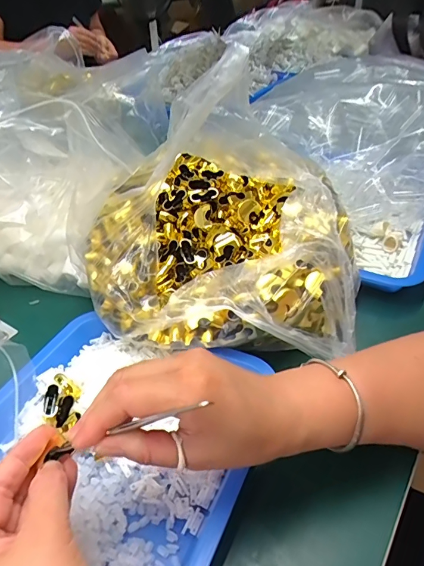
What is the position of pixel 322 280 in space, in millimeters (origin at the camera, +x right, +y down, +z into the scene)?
(101, -2, 372)

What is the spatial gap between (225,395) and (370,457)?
0.521 feet

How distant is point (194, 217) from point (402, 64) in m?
0.57

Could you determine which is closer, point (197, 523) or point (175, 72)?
point (197, 523)

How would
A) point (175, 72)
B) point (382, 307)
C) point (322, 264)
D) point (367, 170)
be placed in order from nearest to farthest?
point (322, 264) < point (382, 307) < point (367, 170) < point (175, 72)

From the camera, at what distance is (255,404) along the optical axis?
238 mm

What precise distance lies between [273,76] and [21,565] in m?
1.07

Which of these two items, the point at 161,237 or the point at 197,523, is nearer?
the point at 197,523

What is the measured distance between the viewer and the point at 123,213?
461mm

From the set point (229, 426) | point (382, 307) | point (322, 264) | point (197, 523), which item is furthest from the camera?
point (382, 307)

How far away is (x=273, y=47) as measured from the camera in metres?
1.13

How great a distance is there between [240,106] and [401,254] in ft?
0.90

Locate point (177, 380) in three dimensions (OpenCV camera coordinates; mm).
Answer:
(-19, 53, 223)

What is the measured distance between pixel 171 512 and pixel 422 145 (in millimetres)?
561

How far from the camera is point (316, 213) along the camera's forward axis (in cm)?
38.3

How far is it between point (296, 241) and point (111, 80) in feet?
1.36

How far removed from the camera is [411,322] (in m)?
0.45

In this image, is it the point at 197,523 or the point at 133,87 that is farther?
the point at 133,87

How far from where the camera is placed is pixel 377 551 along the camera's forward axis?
27.9 centimetres

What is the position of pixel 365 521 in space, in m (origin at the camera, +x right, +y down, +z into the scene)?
(0.110, 0.171, 0.291)

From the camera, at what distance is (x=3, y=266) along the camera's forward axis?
49.6 centimetres

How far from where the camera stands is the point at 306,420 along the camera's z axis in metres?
0.25

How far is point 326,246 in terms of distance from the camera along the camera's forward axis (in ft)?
1.21
